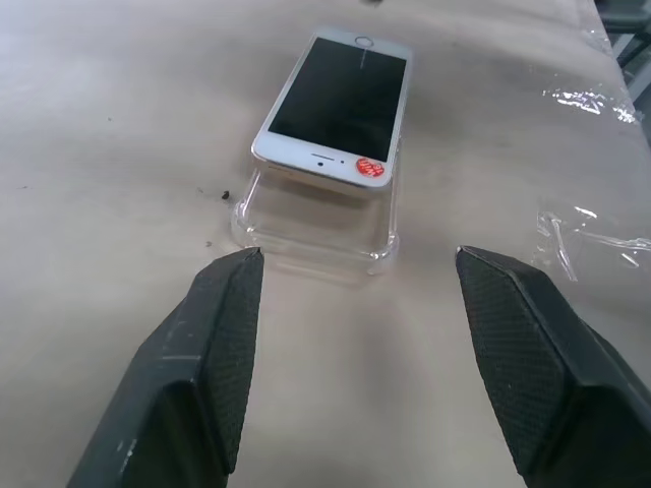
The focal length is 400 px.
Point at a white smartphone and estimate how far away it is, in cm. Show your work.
Pixel: (329, 132)
Endpoints: (279, 95), (400, 125)
Apparent size = √((400 - 279)² + (125 - 95)²) = 125 px
Physical size ≈ 5.5 cm
Distance from the camera = focal length × physical size / apparent size = 400 × 5.5 / 125 = 17.6 cm
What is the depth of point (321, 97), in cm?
18.1
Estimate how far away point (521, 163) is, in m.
0.196
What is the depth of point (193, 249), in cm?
13.5
